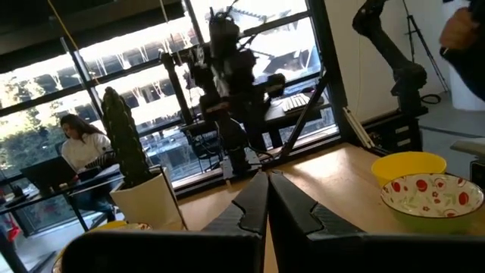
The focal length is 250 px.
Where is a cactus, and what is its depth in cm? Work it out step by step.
Pixel: (118, 121)
Edge pixels: (111, 140), (136, 131)
Apparent size = sqrt((136 - 111)**2 + (140 - 131)**2) = 27 px
Physical size ~ 5.9 cm
Depth = focal length * physical size / apparent size = 250 * 5.9 / 27 = 54.6 cm
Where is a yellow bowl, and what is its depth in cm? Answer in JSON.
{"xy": [402, 164], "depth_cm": 50.1}
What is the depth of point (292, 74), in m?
3.414
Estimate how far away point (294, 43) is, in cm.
334.7
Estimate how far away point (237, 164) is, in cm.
78.6
